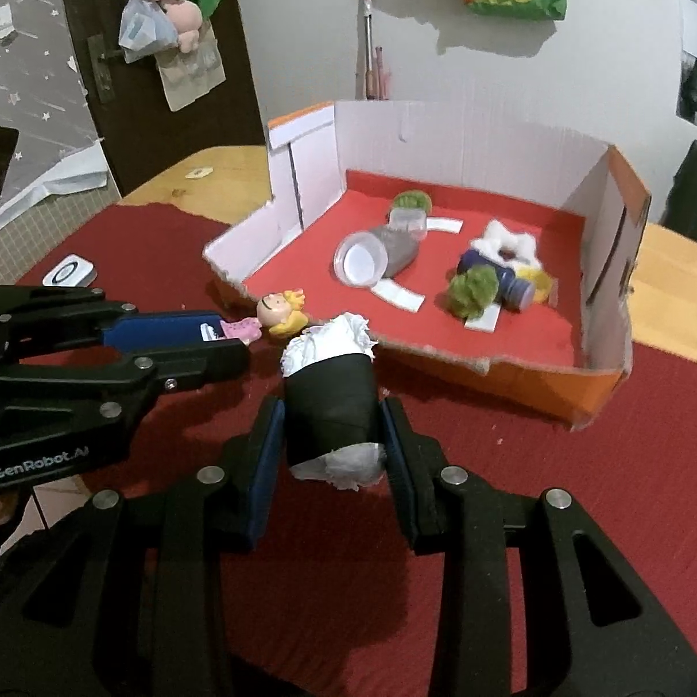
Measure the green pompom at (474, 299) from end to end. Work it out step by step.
True span ~ 3.2 cm
Opposite edges: (468, 269), (478, 317)
Span in pixels = sqrt((478 - 468)**2 + (317 - 269)**2) = 49 px
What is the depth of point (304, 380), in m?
0.12
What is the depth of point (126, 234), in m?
0.41
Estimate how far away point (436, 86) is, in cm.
105.6
